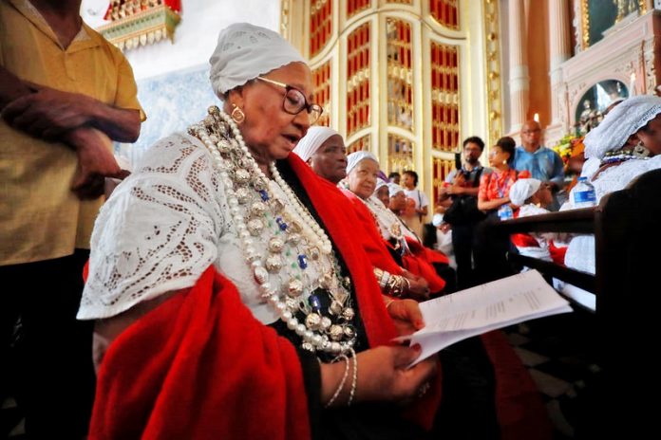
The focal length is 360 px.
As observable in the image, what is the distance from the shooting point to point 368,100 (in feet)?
19.4

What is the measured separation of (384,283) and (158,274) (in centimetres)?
89

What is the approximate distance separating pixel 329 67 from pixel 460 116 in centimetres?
240

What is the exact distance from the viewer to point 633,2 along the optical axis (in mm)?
3758

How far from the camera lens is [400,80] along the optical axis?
579 cm

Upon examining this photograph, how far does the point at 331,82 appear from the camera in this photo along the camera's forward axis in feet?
20.2

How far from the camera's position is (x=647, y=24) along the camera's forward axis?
11.5 feet

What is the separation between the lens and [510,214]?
8.59ft

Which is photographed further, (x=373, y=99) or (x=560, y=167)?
(x=373, y=99)

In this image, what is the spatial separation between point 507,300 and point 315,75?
6.48 meters

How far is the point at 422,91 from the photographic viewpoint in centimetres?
570

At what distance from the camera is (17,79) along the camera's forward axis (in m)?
0.81

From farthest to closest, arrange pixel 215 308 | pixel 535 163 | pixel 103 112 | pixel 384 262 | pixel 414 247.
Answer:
pixel 535 163
pixel 414 247
pixel 384 262
pixel 103 112
pixel 215 308

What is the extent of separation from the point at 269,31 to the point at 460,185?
2.71 metres

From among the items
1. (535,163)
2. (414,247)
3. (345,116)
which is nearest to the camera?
(414,247)

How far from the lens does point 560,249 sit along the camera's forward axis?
6.98ft

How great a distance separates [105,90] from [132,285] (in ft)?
2.55

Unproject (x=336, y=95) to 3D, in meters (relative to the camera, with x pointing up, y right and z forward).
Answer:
(2.12, 0.10, 6.09)

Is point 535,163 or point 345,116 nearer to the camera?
point 535,163

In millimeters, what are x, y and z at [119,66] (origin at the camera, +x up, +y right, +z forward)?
(457, -629, 1071)

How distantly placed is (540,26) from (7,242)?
6.45 metres

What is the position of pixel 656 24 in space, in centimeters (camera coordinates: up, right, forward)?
(188, 313, 345)

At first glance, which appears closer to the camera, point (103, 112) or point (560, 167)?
point (103, 112)
